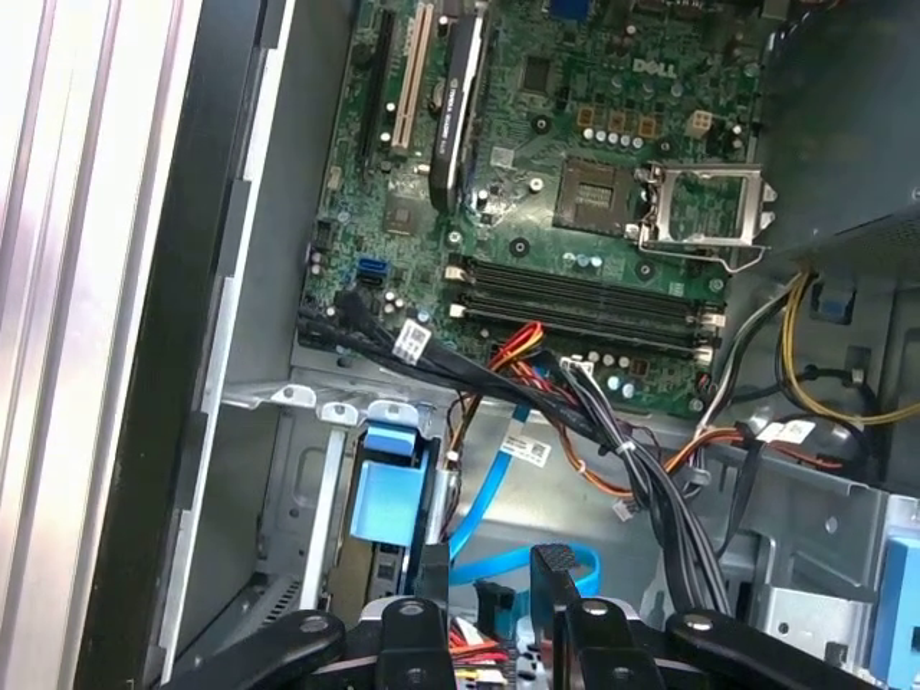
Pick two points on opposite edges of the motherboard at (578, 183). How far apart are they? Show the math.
Physical size ≈ 24.6 cm
Opposite edges: (334, 135), (760, 220)
Apparent size = √((760 - 334)² + (220 - 135)²) = 434 px
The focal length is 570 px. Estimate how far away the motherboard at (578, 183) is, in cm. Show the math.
Depth = focal length · physical size / apparent size = 570 · 24.6 / 434 = 32.3 cm
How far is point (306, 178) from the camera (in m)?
0.305
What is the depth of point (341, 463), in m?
0.199
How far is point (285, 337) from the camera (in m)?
0.319
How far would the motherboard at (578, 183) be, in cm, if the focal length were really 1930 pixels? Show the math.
Depth = focal length · physical size / apparent size = 1930 · 24.6 / 434 = 109.4 cm
